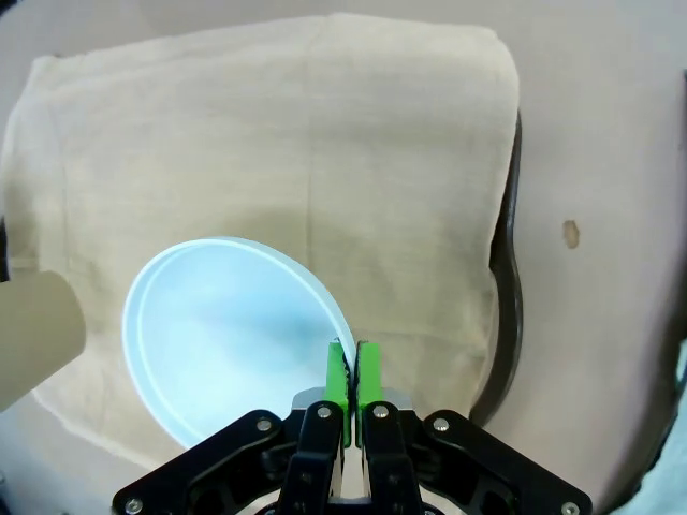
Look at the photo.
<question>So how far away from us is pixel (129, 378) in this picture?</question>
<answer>10.9 in.</answer>
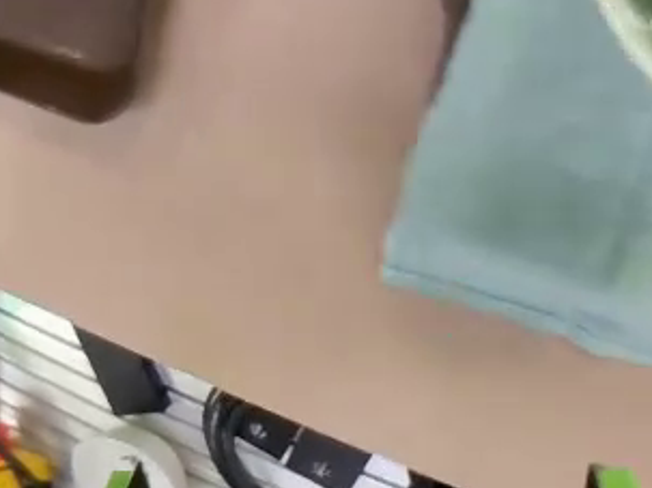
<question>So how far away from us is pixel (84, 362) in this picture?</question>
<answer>27.3 in.</answer>
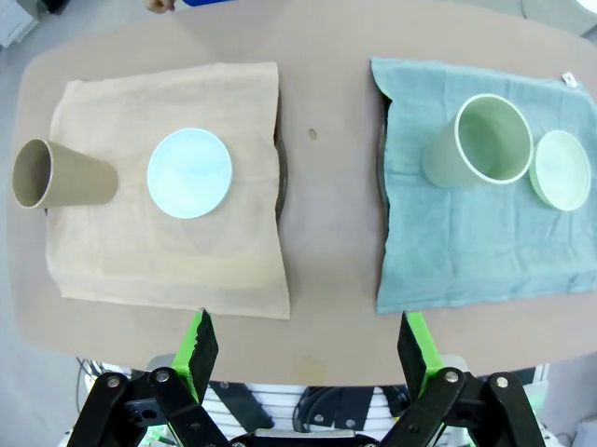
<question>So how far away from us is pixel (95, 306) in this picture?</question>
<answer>18.8 in.</answer>
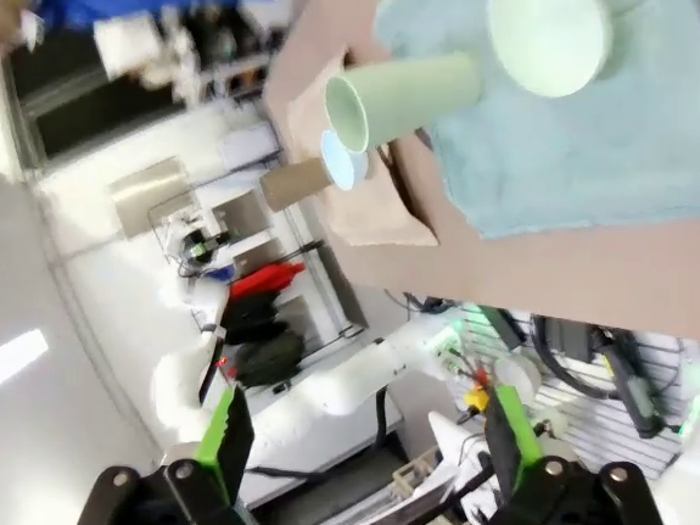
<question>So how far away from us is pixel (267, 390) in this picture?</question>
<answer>179.9 in.</answer>
